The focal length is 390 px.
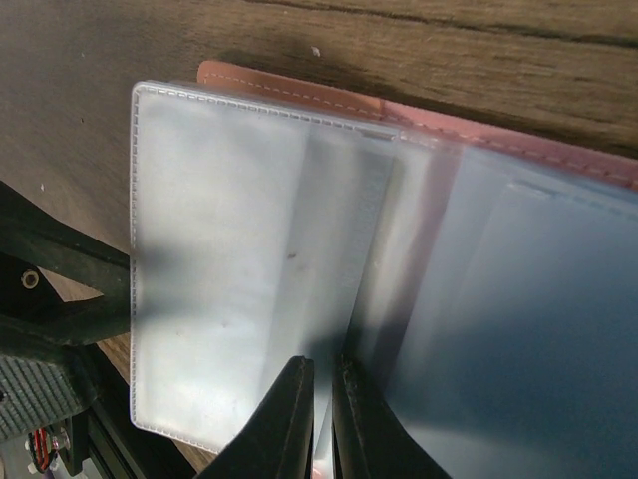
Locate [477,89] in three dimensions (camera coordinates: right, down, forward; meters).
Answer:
(0.028, -0.027, 0.068)

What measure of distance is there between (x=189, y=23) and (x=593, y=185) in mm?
116

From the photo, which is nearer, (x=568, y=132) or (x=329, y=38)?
(x=568, y=132)

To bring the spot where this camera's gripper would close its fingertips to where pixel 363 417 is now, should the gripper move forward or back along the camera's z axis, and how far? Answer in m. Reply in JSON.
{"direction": "back", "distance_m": 0.031}

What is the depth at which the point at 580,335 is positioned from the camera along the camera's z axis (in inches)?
2.45

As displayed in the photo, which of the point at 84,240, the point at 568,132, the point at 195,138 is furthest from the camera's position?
the point at 84,240

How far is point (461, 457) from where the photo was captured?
0.260 ft

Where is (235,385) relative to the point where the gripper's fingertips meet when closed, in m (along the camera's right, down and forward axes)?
(-0.023, 0.005, 0.009)

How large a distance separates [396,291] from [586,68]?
1.94 inches

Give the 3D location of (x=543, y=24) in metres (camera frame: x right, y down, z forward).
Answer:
(0.036, -0.034, 0.060)

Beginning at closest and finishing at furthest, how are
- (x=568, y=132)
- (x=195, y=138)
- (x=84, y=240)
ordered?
(x=568, y=132), (x=195, y=138), (x=84, y=240)

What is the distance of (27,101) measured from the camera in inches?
9.07

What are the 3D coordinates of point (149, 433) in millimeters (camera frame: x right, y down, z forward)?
(-90, 104, 207)

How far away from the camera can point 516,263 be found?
0.215 feet

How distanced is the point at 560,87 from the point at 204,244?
76mm

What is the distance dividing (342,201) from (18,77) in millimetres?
259

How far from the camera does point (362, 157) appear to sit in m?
0.07

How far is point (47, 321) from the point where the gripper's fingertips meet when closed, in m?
0.09

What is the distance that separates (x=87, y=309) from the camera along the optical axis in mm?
110

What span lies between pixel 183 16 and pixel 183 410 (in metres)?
0.12

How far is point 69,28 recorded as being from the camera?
17.5cm

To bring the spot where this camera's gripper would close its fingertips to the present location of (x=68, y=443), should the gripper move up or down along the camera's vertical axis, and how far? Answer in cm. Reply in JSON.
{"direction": "down", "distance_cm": 10.3}

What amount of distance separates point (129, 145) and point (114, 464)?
7.76 inches

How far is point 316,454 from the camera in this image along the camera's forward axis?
10.1cm

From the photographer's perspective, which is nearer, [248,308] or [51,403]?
[51,403]

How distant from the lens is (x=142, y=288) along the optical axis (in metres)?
0.10
